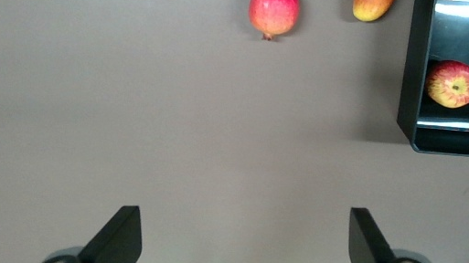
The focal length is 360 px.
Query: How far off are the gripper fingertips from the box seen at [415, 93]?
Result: That's about 42 centimetres.
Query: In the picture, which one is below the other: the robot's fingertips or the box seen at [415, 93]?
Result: The robot's fingertips appear below the box seen at [415, 93] in the picture.
